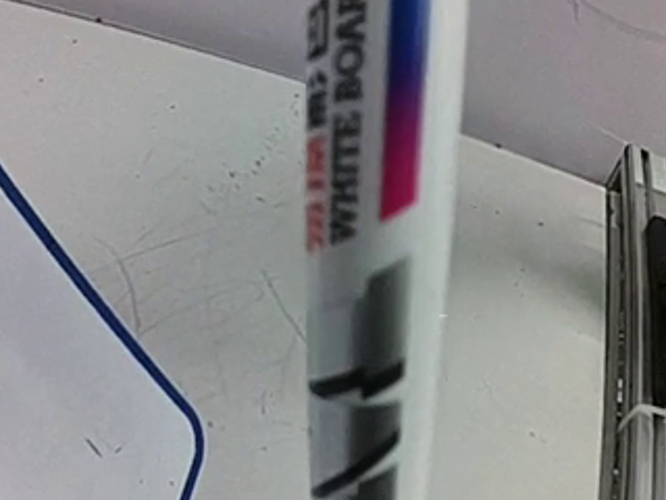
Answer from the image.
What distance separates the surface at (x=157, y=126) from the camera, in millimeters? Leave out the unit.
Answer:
559
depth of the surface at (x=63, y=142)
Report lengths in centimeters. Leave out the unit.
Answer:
52.4
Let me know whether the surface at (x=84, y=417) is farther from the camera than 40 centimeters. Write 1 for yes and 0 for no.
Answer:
0
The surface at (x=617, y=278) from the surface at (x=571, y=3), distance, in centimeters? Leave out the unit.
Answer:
23.6
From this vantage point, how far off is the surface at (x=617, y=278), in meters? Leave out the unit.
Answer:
0.525
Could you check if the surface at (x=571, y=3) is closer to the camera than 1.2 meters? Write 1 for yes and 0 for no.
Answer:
1
